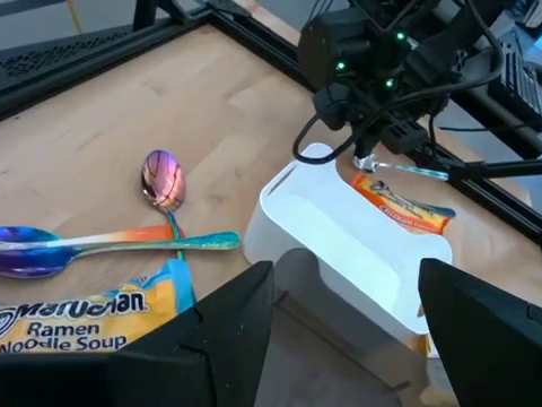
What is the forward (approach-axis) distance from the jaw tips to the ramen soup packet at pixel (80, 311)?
9.0 centimeters ahead.
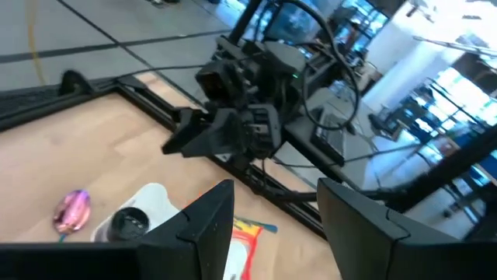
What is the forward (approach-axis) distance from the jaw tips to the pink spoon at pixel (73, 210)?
20.9 centimeters ahead.
